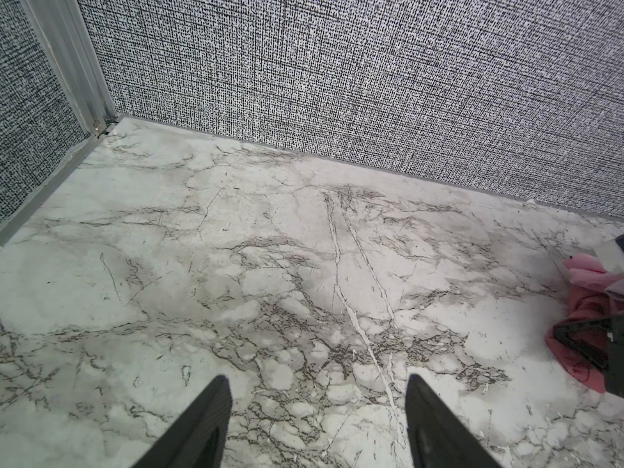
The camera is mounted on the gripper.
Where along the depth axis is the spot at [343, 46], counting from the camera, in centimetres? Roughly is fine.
Along the camera's viewing axis, the spot at [343, 46] is 39 cm out.
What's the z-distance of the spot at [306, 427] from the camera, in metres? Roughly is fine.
The spot at [306, 427] appears at a camera distance of 0.22 m.
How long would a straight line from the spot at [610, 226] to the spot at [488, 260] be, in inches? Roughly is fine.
distance from the spot at [610, 226] to the spot at [488, 260] is roughly 15 in
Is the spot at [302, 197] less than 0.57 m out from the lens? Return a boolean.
True
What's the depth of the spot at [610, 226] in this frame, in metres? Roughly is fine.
From the lens, the spot at [610, 226] is about 0.52 m away.
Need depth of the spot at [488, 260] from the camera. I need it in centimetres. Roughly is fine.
The estimated depth of the spot at [488, 260] from the camera is 39 cm.
